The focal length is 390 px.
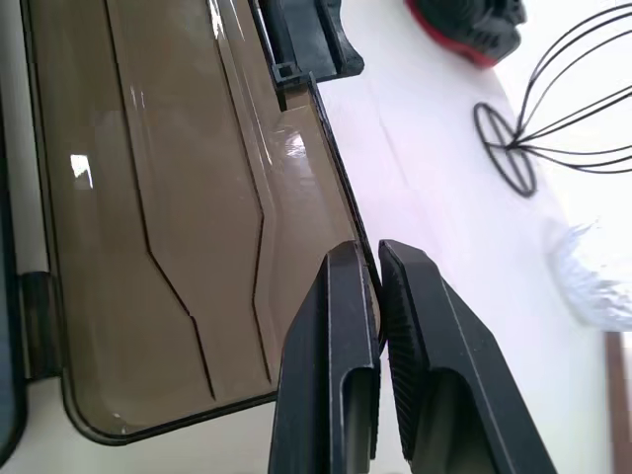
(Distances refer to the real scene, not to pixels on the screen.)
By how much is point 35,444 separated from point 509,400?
0.11m

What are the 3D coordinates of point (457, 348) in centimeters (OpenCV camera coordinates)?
(2.3, 1.8, 6.2)

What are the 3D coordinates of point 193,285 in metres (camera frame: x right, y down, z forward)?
(-0.034, 0.014, 0.112)

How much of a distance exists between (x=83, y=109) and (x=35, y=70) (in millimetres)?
21

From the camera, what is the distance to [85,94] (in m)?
0.12

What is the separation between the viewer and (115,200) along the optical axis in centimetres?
11.7

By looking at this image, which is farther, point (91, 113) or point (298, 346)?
point (91, 113)

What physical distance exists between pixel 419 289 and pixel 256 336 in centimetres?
5.8

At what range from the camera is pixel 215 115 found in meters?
0.13

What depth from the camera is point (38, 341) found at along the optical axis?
10.4cm

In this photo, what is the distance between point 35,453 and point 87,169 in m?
0.08

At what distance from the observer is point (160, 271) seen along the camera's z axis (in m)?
0.11

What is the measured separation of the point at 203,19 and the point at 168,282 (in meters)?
0.10

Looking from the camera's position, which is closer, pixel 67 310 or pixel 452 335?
pixel 452 335

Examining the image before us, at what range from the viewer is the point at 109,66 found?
12.8 cm

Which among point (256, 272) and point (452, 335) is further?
point (256, 272)

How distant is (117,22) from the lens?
13.3cm

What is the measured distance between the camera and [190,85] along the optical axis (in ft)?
0.43

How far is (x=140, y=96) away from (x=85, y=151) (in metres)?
0.03

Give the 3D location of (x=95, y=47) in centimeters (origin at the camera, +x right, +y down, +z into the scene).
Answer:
(-7.2, -6.3, 12.9)

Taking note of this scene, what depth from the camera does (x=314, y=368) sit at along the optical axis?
0.06 m
